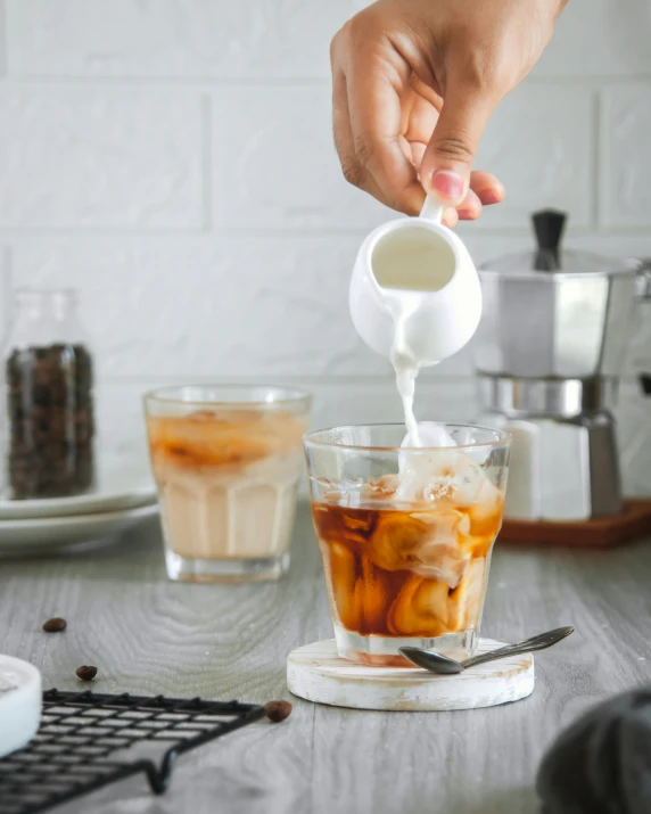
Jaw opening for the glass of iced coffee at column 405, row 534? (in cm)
From the image, the width of the glass of iced coffee at column 405, row 534 is estimated at 9.6 centimeters.
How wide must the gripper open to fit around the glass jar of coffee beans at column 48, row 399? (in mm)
Edge to edge, the glass jar of coffee beans at column 48, row 399 spans 48 millimeters.
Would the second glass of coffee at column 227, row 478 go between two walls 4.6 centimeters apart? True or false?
False
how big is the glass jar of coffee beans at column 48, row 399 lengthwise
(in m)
In real life, the glass jar of coffee beans at column 48, row 399 is about 0.117 meters long.
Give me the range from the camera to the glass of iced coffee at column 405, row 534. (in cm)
Looking through the camera, the glass of iced coffee at column 405, row 534 is about 72.7 centimeters away.
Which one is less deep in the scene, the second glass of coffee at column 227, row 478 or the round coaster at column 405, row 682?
Looking at the second glass of coffee at column 227, row 478 and the round coaster at column 405, row 682, what sits nearer the lens is the round coaster.
